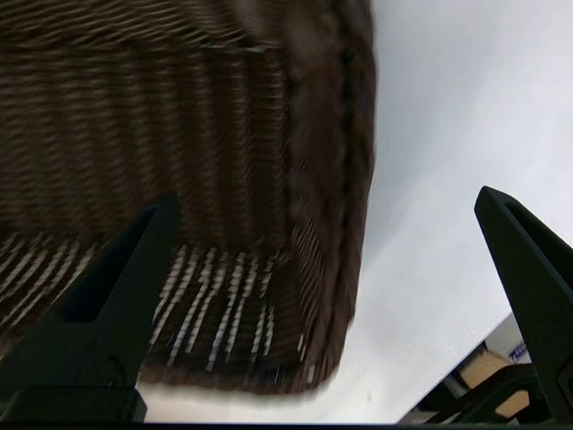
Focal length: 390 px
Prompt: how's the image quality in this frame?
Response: It's blurry, with a dark woven area against a bright white surface.

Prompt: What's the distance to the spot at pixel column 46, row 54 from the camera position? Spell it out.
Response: Twenty-three centimetres

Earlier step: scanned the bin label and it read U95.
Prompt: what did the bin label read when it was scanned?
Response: U95

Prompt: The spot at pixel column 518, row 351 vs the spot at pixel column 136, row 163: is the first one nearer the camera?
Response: Nope

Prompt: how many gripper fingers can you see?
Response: Two

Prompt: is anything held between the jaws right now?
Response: No, the jaws are open and nothing is gripped between them.

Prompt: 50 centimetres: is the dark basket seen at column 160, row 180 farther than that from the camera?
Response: Nope

